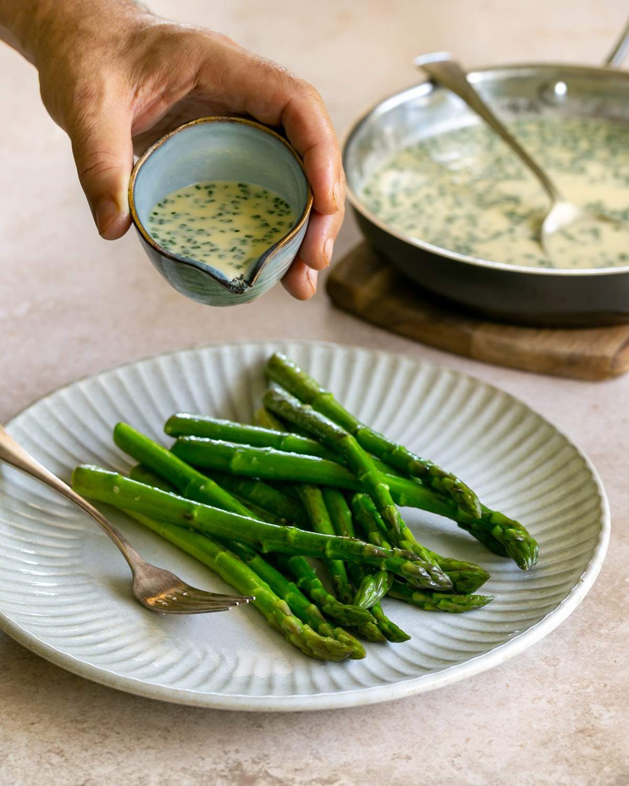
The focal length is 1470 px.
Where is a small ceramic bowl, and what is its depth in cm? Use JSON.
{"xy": [220, 163], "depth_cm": 62.5}
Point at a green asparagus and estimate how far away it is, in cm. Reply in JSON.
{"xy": [239, 525], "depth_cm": 60.0}
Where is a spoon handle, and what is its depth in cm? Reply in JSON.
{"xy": [470, 96], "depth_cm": 86.4}
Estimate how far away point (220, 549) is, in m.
0.607
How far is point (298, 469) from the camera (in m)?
0.628
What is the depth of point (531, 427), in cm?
66.9
